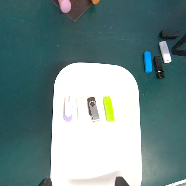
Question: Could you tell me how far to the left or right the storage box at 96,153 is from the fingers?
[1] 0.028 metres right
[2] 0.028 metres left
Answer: [1] 0.028 metres right

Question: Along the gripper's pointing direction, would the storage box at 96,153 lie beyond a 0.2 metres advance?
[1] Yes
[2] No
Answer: [2] No

